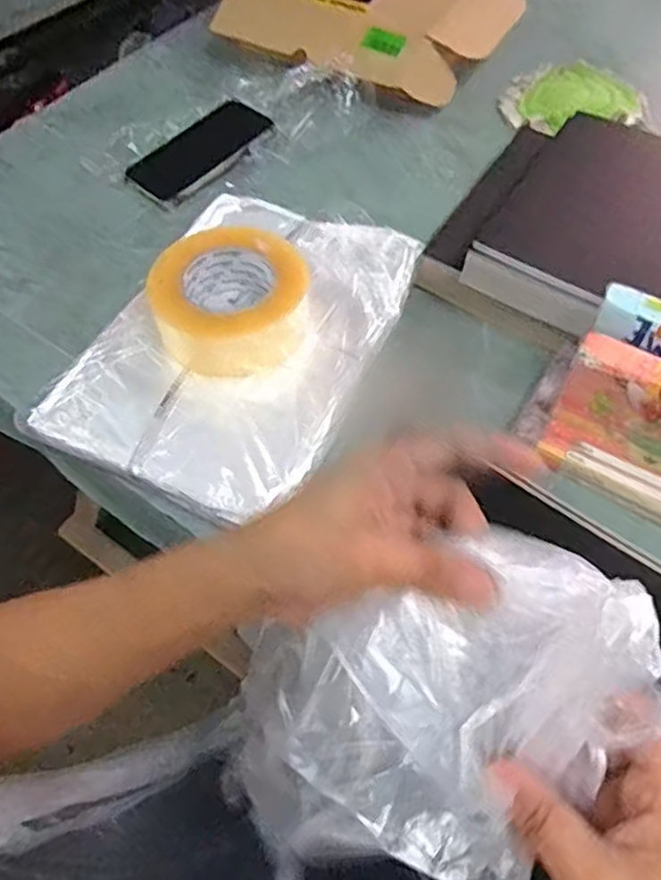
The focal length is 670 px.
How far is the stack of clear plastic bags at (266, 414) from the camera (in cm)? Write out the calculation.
Edges: (371, 225), (137, 494)
Real size ≈ 31.1 cm
Size in the image = √((371 - 137)² + (494 - 225)²) = 357 px
Depth = focal length × real size / size in the image = 670 × 31.1 / 357 = 58.4 cm
